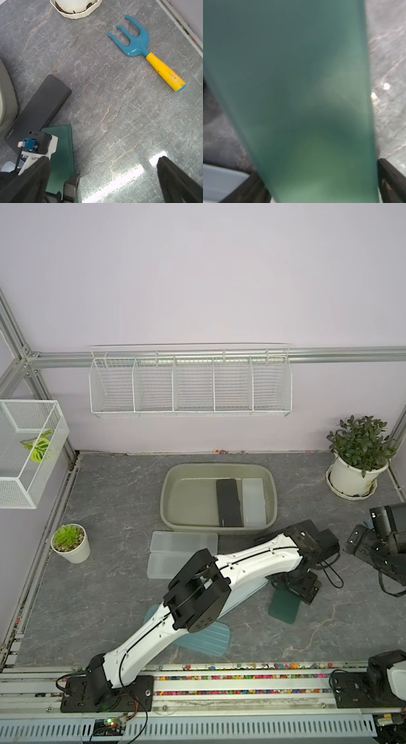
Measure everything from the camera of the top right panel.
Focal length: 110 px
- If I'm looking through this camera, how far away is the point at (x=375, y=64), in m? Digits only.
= 0.066
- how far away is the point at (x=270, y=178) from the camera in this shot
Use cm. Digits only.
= 8.1
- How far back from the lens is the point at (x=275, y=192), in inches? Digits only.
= 3.3
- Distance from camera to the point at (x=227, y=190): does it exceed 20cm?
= Nope.
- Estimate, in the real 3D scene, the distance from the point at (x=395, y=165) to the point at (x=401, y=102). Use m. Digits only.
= 0.057
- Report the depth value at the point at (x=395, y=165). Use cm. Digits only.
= 8.9
